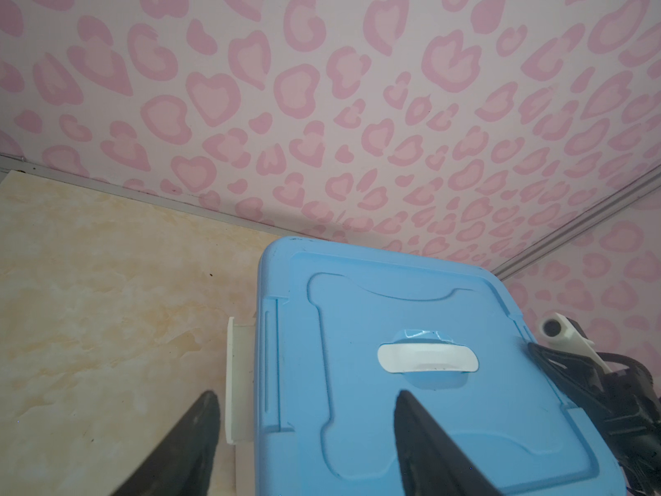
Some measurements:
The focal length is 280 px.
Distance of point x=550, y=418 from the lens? ~29.7 centimeters.
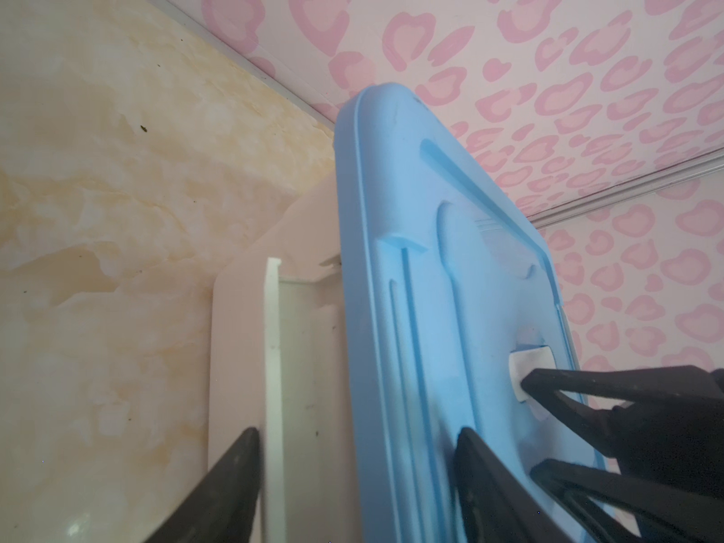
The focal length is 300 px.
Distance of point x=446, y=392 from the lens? ~10.2 centimeters.
